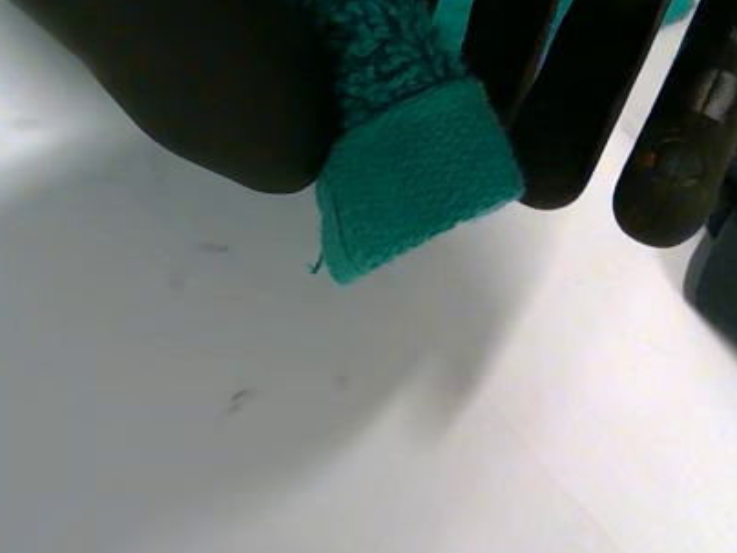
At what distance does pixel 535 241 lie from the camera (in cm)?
22.2

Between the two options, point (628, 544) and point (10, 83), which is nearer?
point (10, 83)

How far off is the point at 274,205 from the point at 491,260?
0.07m

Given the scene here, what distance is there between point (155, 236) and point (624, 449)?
138mm

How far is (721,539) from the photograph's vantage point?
8.15 inches

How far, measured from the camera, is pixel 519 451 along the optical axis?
0.18 m

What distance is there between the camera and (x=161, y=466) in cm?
13.8

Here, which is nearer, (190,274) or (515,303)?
(190,274)

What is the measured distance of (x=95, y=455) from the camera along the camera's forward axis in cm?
13.3

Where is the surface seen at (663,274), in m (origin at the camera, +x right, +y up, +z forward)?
(0.106, 0.000, 0.251)

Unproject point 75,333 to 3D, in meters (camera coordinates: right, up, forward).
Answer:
(-0.054, -0.010, 0.140)

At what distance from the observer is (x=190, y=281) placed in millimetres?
156

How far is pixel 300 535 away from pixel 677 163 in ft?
0.32

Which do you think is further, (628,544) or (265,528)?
(628,544)

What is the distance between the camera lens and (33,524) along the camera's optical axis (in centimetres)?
12.4

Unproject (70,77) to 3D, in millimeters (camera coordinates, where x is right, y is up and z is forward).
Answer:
(-66, 44, 162)

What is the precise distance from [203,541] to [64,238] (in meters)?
0.06

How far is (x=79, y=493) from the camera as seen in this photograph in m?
0.13

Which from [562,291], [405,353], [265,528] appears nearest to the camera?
[265,528]

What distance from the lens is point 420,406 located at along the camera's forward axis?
0.566ft

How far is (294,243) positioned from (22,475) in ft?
0.24

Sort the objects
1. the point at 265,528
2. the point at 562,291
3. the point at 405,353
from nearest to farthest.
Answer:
the point at 265,528
the point at 405,353
the point at 562,291

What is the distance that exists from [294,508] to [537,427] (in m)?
0.07
